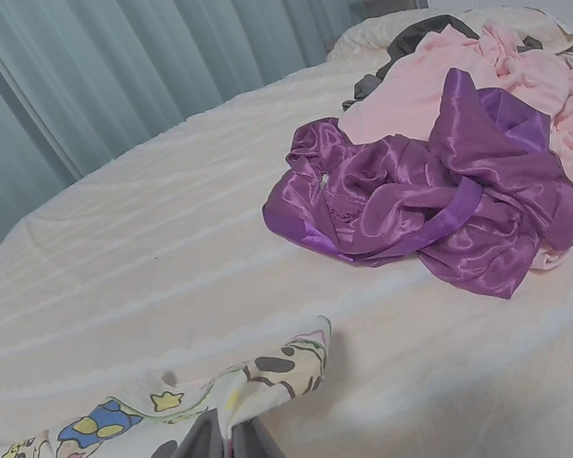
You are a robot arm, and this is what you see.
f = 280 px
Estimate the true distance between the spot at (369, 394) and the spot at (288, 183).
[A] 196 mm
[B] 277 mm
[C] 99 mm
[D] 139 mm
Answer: A
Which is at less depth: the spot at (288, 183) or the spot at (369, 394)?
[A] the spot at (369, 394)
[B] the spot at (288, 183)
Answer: A
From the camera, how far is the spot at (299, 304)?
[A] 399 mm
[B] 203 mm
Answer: B
